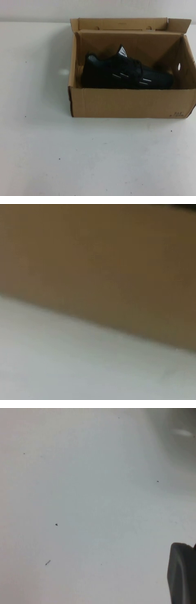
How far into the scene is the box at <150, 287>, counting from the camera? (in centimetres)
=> 40.0 centimeters from the camera.
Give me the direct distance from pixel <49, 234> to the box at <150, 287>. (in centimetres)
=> 8.9 centimeters or so.
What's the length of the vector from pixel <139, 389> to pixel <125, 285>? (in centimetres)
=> 7.8 centimeters
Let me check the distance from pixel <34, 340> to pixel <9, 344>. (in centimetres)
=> Somewhere around 2.0 centimeters.
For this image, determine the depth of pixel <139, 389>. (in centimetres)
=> Estimated at 39.3 centimeters.
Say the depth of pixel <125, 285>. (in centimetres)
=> 41.4 centimeters.
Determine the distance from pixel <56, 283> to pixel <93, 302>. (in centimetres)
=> Best guess: 3.5 centimeters.
